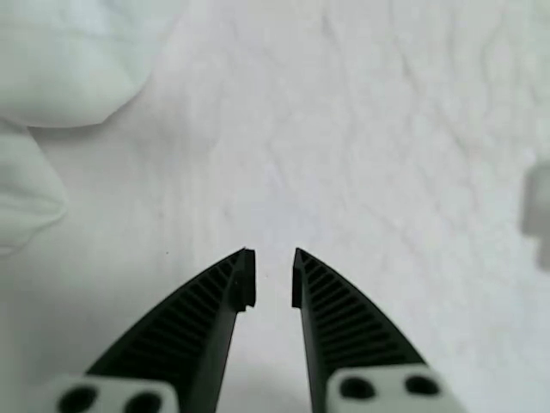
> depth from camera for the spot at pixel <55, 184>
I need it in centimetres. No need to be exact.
19 cm
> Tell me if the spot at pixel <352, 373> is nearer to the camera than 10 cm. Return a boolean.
true
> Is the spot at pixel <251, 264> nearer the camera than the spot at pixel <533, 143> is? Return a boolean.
true
